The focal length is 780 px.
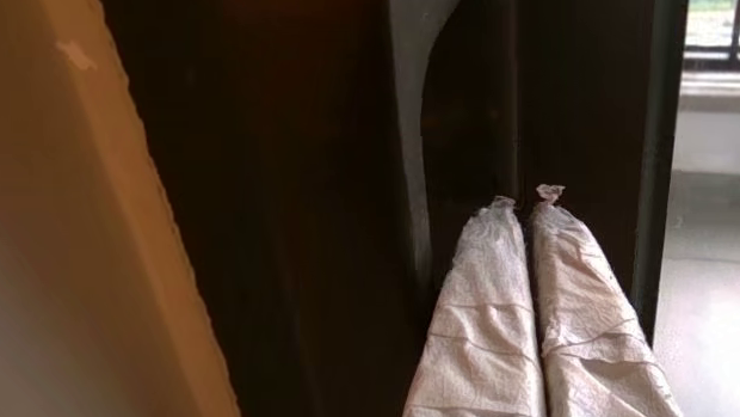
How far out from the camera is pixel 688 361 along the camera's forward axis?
1464mm

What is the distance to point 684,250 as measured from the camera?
1746mm

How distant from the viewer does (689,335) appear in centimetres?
152.9

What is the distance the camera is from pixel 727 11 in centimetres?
177.1

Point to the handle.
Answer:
[423,11]
